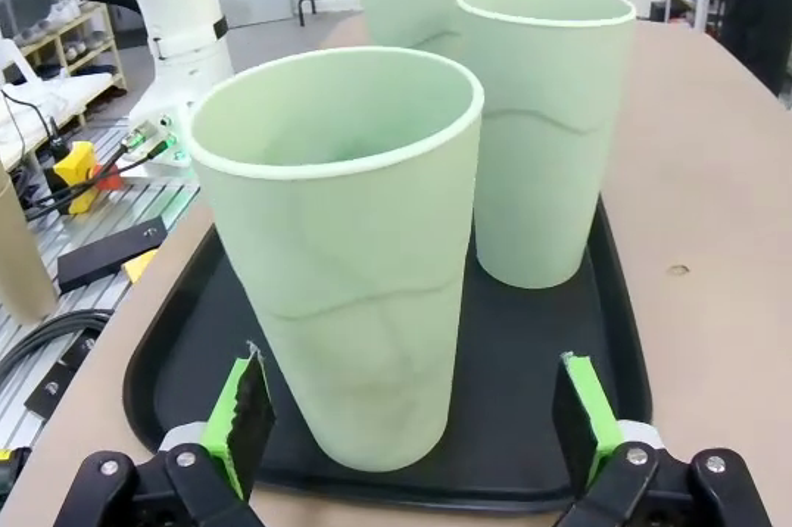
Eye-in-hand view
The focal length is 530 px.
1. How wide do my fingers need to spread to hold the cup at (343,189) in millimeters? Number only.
70
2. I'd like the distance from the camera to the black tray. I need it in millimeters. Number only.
214
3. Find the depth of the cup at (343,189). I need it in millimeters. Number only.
118
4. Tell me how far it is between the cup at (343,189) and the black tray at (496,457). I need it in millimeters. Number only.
154
